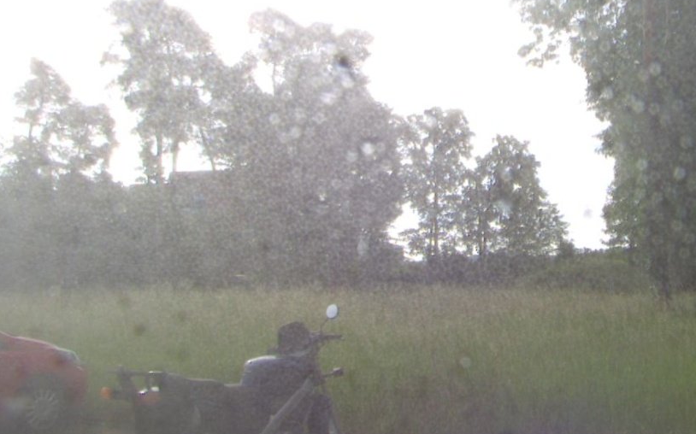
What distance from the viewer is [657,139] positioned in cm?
2386

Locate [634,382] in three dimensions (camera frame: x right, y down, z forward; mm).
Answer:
(2330, 1289, 6567)

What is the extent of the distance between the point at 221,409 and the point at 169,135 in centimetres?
5712

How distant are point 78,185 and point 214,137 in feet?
68.8

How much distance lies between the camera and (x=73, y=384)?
29.7 ft

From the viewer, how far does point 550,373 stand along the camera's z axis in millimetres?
7304

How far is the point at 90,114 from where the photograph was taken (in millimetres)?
79160

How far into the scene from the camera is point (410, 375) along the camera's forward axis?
774 cm

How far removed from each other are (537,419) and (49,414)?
4.99m

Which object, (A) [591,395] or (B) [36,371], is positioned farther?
(B) [36,371]

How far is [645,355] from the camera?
6.73 metres

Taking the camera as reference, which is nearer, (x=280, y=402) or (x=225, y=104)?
(x=280, y=402)

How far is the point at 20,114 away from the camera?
267 feet

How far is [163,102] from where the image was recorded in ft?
168

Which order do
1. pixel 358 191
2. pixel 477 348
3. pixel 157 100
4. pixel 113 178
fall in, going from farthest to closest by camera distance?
pixel 113 178 → pixel 358 191 → pixel 157 100 → pixel 477 348

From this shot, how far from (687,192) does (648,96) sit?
8.23 feet

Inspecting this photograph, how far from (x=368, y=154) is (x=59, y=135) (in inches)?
1441

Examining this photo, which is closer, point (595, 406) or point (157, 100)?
point (595, 406)

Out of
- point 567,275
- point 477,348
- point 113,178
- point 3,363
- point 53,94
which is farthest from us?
point 53,94

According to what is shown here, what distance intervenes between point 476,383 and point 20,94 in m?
78.1

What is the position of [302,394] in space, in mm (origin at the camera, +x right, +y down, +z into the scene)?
(-314, 1223, 5998)

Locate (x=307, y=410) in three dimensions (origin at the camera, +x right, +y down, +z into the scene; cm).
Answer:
(-28, 135, 606)

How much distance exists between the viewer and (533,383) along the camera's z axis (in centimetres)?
710
